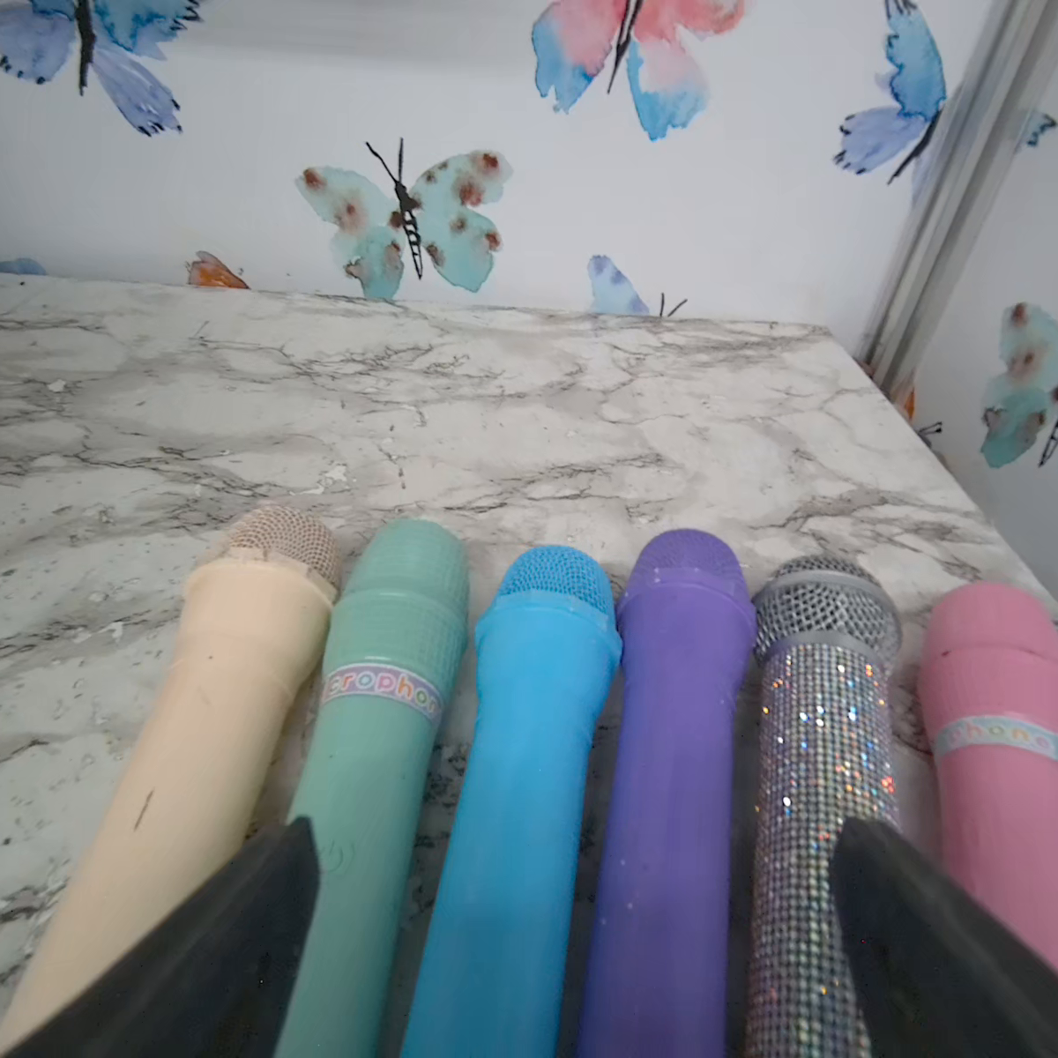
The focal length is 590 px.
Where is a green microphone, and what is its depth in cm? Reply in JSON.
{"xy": [398, 622], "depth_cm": 18.2}
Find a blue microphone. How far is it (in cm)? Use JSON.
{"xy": [492, 975], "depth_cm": 12.9}
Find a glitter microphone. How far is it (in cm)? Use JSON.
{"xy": [827, 648], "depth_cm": 19.1}
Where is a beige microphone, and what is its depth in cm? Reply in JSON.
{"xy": [263, 585], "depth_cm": 18.5}
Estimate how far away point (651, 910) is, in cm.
14.2
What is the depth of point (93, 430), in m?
0.307
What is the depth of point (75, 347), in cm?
36.3
